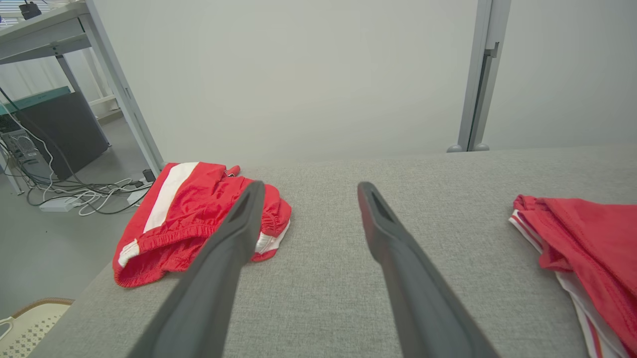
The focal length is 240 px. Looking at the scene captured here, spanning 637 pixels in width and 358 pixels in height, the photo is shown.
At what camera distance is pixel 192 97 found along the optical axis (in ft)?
2.372

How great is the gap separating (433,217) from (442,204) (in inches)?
1.09

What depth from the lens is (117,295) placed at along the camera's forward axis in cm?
25.8

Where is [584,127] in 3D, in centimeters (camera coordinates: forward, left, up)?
(61.3, -70.8, 12.3)

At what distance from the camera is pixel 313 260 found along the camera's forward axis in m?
0.252

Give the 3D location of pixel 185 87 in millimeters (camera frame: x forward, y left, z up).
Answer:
(709, 395, 256)

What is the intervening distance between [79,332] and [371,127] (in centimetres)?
67.8

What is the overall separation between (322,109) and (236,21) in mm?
312

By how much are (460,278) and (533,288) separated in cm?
5.6

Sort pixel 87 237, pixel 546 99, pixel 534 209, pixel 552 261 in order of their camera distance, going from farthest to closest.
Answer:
pixel 87 237 > pixel 546 99 > pixel 534 209 > pixel 552 261

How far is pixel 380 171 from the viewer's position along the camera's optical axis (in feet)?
1.288

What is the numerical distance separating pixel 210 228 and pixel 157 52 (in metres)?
0.635

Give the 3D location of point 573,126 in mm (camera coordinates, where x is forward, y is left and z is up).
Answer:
(618, -678, 126)

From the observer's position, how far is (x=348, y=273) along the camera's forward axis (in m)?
0.233

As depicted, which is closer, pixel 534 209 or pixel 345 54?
pixel 534 209

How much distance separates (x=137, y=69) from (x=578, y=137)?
4.156ft

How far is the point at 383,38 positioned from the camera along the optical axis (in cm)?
57.9

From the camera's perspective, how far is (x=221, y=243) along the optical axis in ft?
0.237

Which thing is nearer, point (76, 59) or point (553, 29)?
point (553, 29)

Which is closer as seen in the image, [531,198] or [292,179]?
[531,198]

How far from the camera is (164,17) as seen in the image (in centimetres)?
61.3

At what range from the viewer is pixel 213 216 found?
0.318 m

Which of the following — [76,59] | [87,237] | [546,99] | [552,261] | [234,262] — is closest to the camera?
[234,262]
